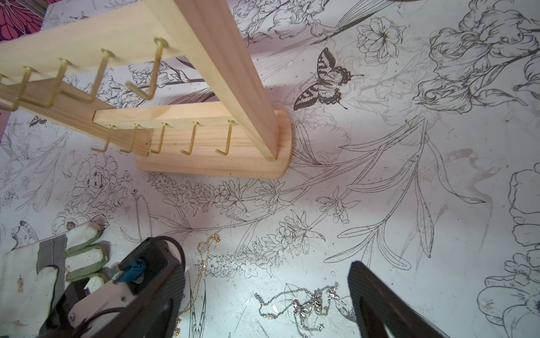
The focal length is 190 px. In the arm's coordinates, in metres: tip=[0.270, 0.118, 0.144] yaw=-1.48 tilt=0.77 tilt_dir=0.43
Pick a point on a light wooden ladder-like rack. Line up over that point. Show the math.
Light wooden ladder-like rack: at (152, 29)
Spot straight below the gripper: (301, 243)
Offset right in the picture ≈ -0.044 m
Offset up in the picture ≈ 0.107 m
Picture right, in the arm's axes = (cos(yaw), sin(yaw)) = (cos(-1.48), sin(-1.48)) = (0.091, -0.996)
Picture up, in the arm's axes = (-sin(yaw), cos(yaw)) = (0.996, 0.091)
Move = offset right × picture right + offset up × picture up = -0.044 × (0.091, -0.996) + 0.107 × (0.996, 0.091) = (0.103, 0.054) m
Target = tip + move = (0.270, 0.118) + (0.103, 0.054) = (0.373, 0.172) m
Length of the move = √(0.103² + 0.054²) = 0.116 m
Lined up to begin with (within 0.02 m)? 0.116 ≥ 0.02, so no
